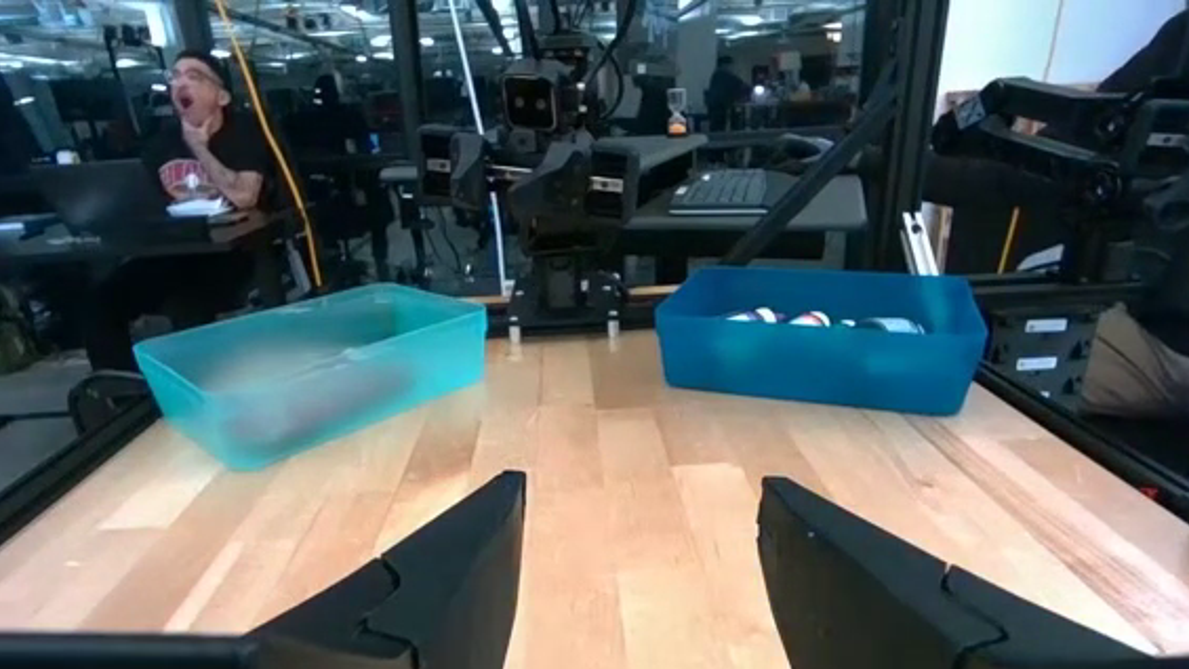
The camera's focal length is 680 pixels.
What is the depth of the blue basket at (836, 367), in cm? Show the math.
True span ≈ 24.7 cm
Edge pixels: (656, 331), (982, 347)
Apparent span = sqrt((982 - 656)^2 + (347 - 331)^2) = 326 px
Distance = focal length * true span / apparent span = 680 * 24.7 / 326 = 51.5 cm
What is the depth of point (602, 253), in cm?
77.5
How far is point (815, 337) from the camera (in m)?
0.538
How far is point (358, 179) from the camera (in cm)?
332.6
